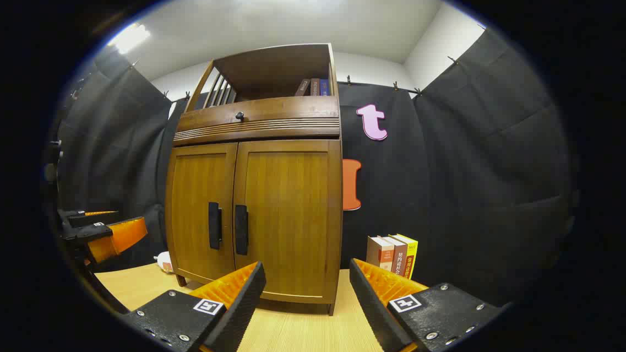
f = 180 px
1. How far does the camera sit from pixel (219, 58) (m)? Leave out the unit.
0.606
2. Locate the cabinet with one point.
(300, 220)
3. How much more distant than pixel (320, 215) is pixel (413, 147) (m)? Leave out the unit.
0.555
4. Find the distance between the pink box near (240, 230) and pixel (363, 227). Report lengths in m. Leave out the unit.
not in the image
